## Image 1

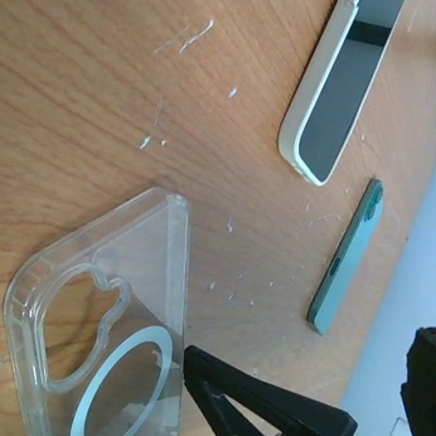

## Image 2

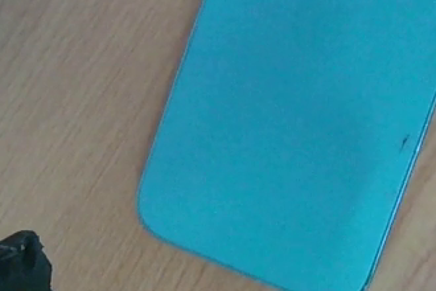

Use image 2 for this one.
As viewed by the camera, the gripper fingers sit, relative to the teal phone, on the left.
